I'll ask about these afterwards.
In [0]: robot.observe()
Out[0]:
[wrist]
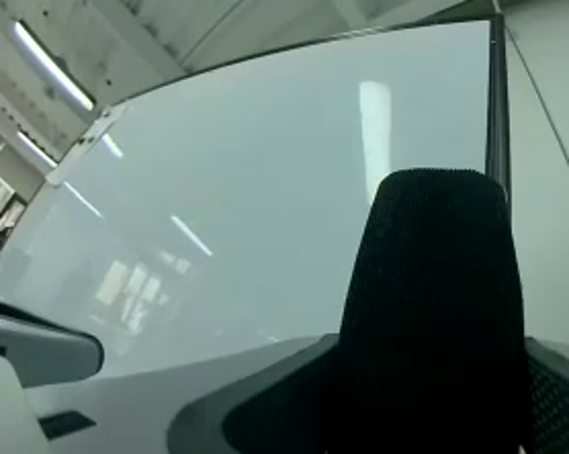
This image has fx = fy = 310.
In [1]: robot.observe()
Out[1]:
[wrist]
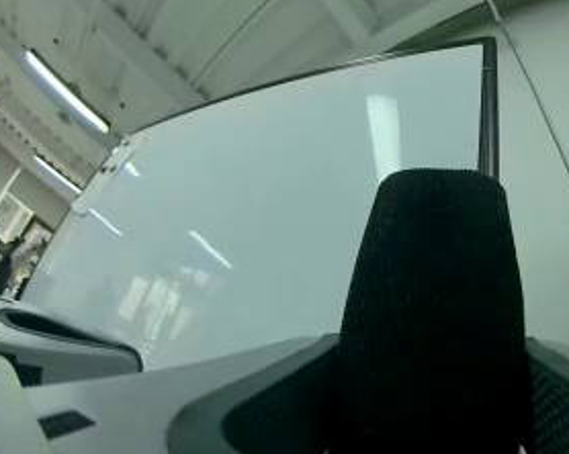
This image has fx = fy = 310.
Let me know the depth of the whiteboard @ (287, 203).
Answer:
Approximately 0.392 m.
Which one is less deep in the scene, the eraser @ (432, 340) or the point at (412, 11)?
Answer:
The eraser @ (432, 340), by the look of it.
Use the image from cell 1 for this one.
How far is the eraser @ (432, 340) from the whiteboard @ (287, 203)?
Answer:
Around 0.313 m, point to point.
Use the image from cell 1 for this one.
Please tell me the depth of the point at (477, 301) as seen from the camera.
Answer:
0.082 m, roughly.
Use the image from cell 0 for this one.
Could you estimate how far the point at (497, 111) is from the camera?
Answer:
Looks like 0.216 m.
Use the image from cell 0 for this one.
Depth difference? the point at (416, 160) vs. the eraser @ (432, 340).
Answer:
Roughly 0.152 m.
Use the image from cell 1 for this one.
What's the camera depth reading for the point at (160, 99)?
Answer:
Approximately 3.003 m.
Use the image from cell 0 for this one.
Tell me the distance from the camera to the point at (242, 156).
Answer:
Around 0.396 m.
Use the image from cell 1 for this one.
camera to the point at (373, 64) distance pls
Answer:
About 0.480 m.
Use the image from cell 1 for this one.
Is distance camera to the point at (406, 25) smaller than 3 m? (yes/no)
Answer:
yes
